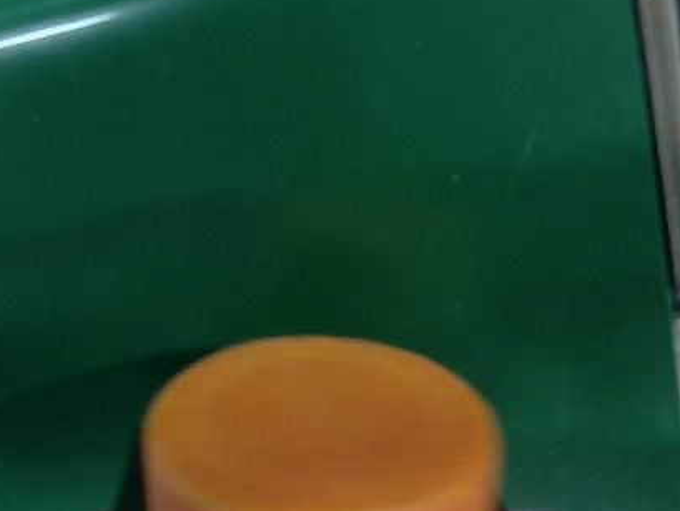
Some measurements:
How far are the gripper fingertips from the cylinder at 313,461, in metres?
0.042m.
